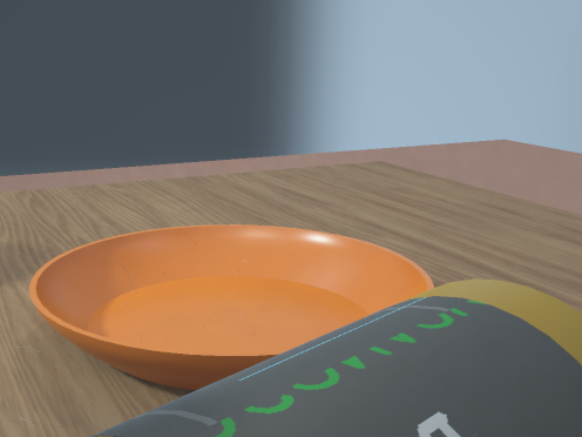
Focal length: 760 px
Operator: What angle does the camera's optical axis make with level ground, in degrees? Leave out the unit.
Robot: 14
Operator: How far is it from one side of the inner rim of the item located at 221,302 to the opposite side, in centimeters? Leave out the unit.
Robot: 14.4
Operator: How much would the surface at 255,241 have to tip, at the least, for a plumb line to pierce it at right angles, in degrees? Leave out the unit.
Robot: 52
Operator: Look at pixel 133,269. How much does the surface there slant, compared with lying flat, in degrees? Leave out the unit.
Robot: 43
